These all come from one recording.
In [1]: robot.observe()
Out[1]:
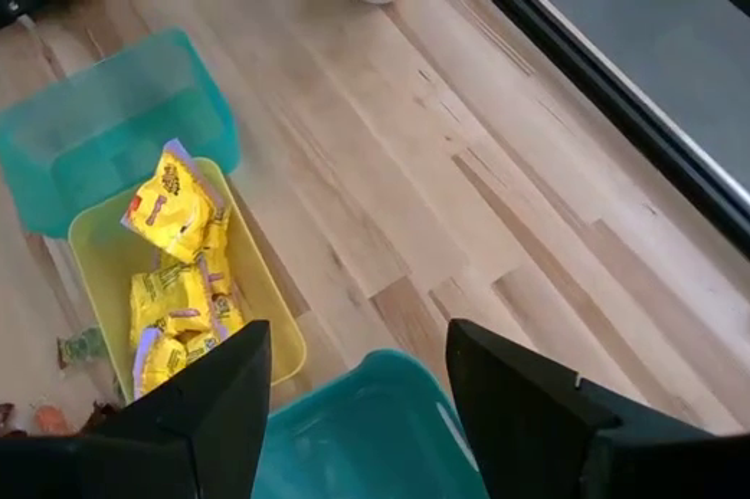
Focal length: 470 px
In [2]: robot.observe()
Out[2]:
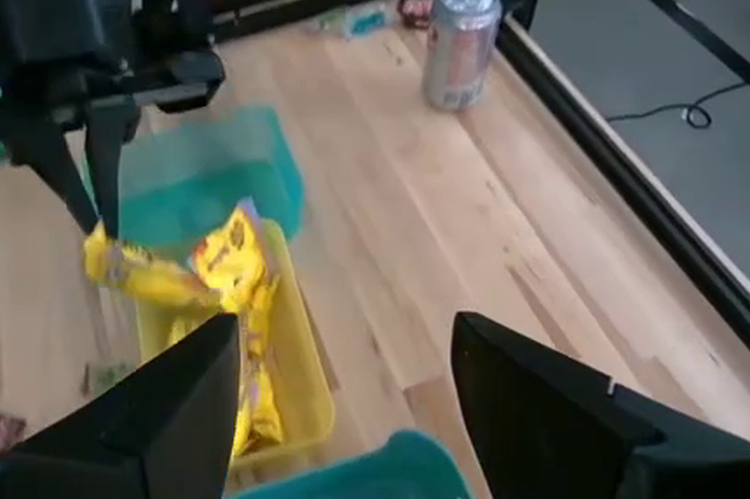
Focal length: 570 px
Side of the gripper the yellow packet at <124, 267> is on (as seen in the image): left
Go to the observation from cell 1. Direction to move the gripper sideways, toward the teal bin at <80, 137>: left.
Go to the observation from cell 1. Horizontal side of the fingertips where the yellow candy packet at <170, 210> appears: left
